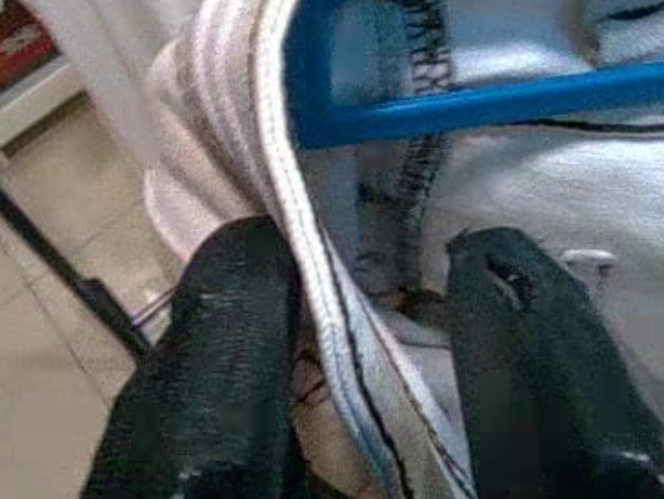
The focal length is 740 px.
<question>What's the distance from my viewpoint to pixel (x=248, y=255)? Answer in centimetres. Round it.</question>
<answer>8</answer>
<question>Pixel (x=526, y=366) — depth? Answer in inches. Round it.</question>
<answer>3</answer>
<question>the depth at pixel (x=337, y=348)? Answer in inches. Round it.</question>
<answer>3</answer>
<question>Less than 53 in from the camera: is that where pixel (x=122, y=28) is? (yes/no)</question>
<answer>yes</answer>
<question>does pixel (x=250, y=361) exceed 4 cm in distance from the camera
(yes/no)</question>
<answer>yes</answer>
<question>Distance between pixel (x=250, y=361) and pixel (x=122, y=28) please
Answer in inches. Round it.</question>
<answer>31</answer>
